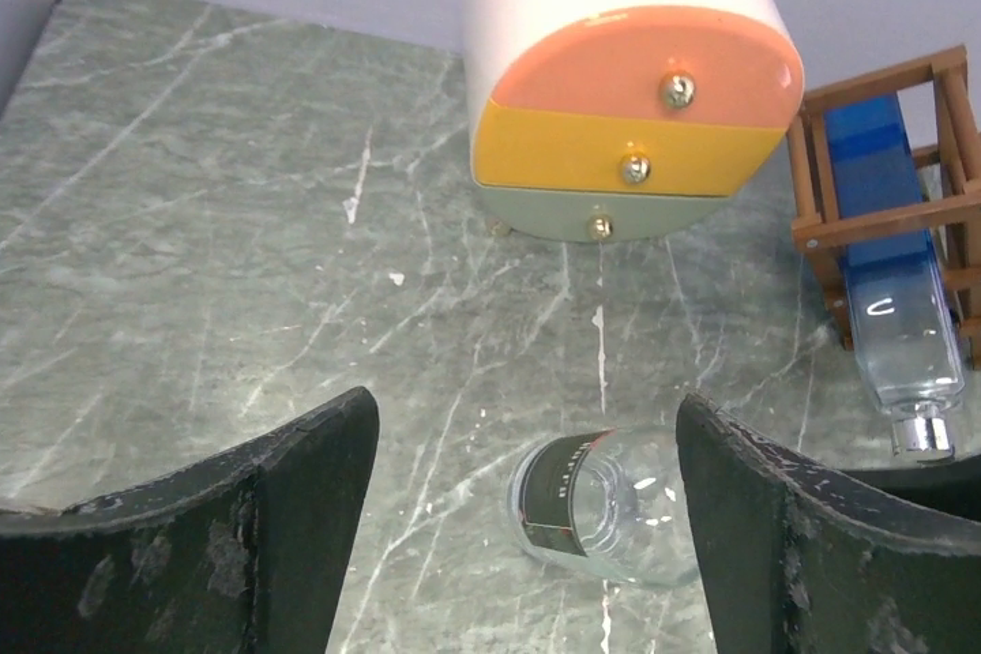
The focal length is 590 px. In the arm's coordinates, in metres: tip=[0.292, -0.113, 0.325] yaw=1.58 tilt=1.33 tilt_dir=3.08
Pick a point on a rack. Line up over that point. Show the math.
Rack: at (966, 211)
Spot straight below the gripper: (425, 531)
Gap right in the picture ≈ 0.302 m
Gap up in the picture ≈ 0.179 m
Picture right, in the arm's axes = (cos(yaw), sin(yaw)) = (cos(1.58), sin(1.58)) = (-0.009, 1.000)
Picture up, in the arm's axes = (-sin(yaw), cos(yaw)) = (-1.000, -0.009)
Move = gap right × picture right + gap up × picture up = 0.302 × (-0.009, 1.000) + 0.179 × (-1.000, -0.009) = (-0.182, 0.300) m
New position = tip + move = (0.292, -0.113) + (-0.182, 0.300) = (0.110, 0.187) m
Length of the move = √((-0.182)² + 0.300²) = 0.351 m
Lined up to begin with (within 0.02 m)? 0.351 ≥ 0.02, so no
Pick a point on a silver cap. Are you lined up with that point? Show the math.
Silver cap: at (923, 443)
Spot straight below the gripper: (425, 531)
Gap right in the picture ≈ 0.299 m
Gap up in the picture ≈ 0.048 m
Picture right, in the arm's axes = (cos(yaw), sin(yaw)) = (cos(1.58), sin(1.58)) = (-0.009, 1.000)
Picture up, in the arm's axes = (-sin(yaw), cos(yaw)) = (-1.000, -0.009)
Move = gap right × picture right + gap up × picture up = 0.299 × (-0.009, 1.000) + 0.048 × (-1.000, -0.009) = (-0.051, 0.299) m
New position = tip + move = (0.292, -0.113) + (-0.051, 0.299) = (0.241, 0.186) m
Length of the move = √((-0.051)² + 0.299²) = 0.303 m
Lined up (within 0.02 m)? 0.303 ≥ 0.02, so no
